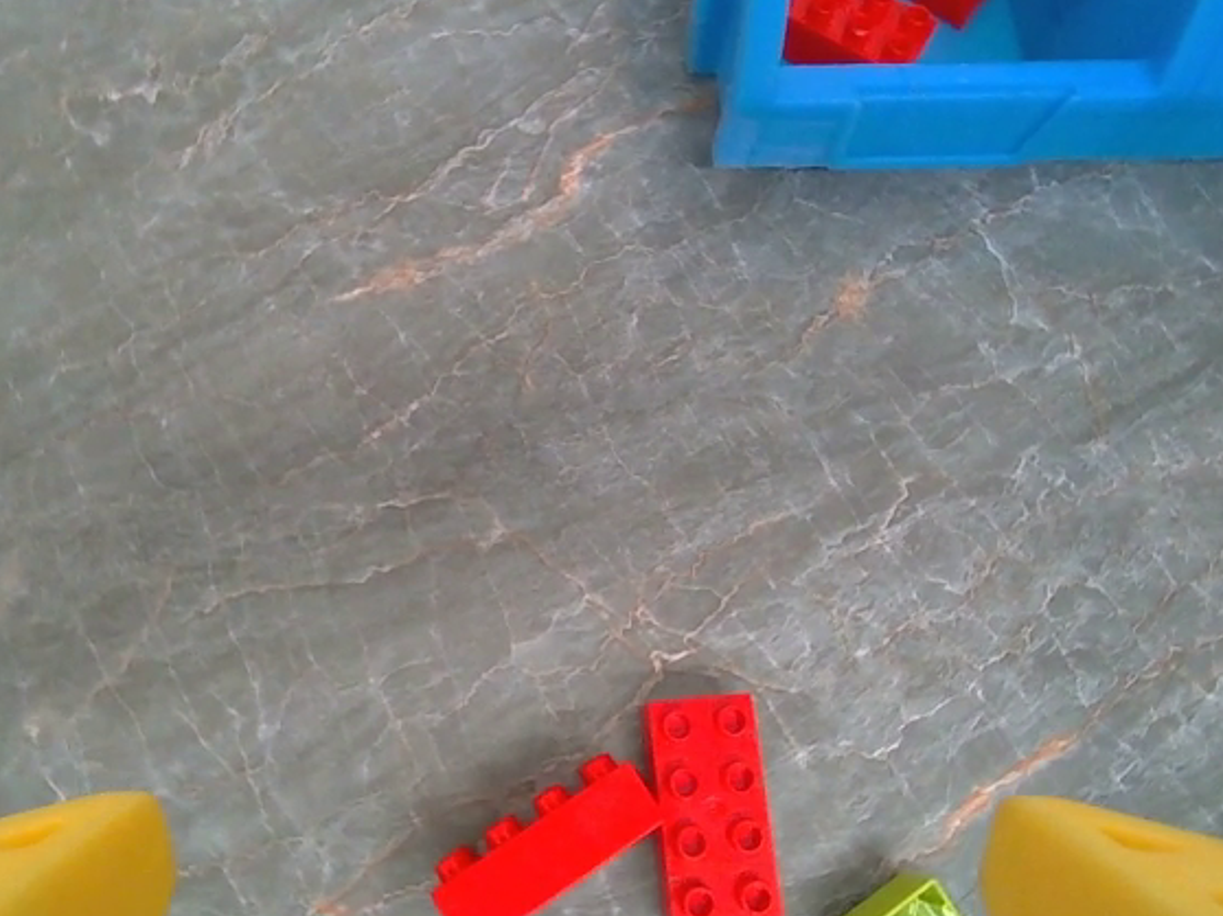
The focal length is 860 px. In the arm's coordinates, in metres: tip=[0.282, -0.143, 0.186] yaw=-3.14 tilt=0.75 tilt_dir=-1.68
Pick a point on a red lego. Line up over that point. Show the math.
Red lego: at (489, 892)
Where the gripper would land: (528, 801)
Gap right in the image ≈ -0.010 m
Gap up in the image ≈ -0.023 m
Image right, in the arm's axes = (cos(yaw), sin(yaw)) = (cos(-3.14), sin(-3.14)) = (-1.000, -0.002)
Image up, in the arm's axes = (-sin(yaw), cos(yaw)) = (0.002, -1.000)
Move = gap right * image right + gap up * image up = -0.010 * (-1.000, -0.002) + (-0.023) * (0.002, -1.000) = (0.010, 0.023) m
Target = tip + move = (0.282, -0.143) + (0.010, 0.023) = (0.292, -0.120) m
Distance to move = sqrt(0.010^2 + 0.023^2) = 0.025 m
Lined up to begin with (within 0.02 m)? 0.025 >= 0.02, so no
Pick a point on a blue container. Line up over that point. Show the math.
Blue container: at (1059, 75)
Where the gripper would land: (528, 801)
Gap right in the image ≈ 0.171 m
Gap up in the image ≈ 0.223 m
Image right, in the arm's axes = (cos(yaw), sin(yaw)) = (cos(-3.14), sin(-3.14)) = (-1.000, -0.002)
Image up, in the arm's axes = (-sin(yaw), cos(yaw)) = (0.002, -1.000)
Move = gap right * image right + gap up * image up = 0.171 * (-1.000, -0.002) + 0.223 * (0.002, -1.000) = (-0.171, -0.223) m
Target = tip + move = (0.282, -0.143) + (-0.171, -0.223) = (0.111, -0.366) m
Distance to move = sqrt((-0.171)^2 + (-0.223)^2) = 0.281 m
Lined up to begin with (within 0.02 m)? 0.281 >= 0.02, so no
